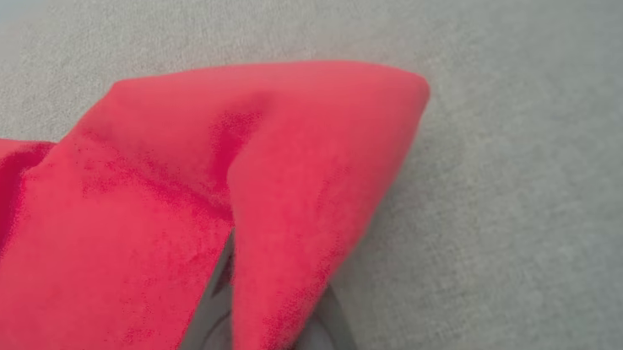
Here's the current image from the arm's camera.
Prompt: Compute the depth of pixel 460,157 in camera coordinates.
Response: ~13.0 centimetres.

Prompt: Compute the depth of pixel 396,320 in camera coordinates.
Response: ~11.7 centimetres.

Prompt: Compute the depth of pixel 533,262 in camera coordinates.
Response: ~11.1 centimetres.

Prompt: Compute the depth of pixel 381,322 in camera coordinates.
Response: ~11.8 centimetres.

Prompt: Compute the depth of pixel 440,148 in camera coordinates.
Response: ~13.3 centimetres.

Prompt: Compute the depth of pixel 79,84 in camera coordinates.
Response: ~22.5 centimetres.

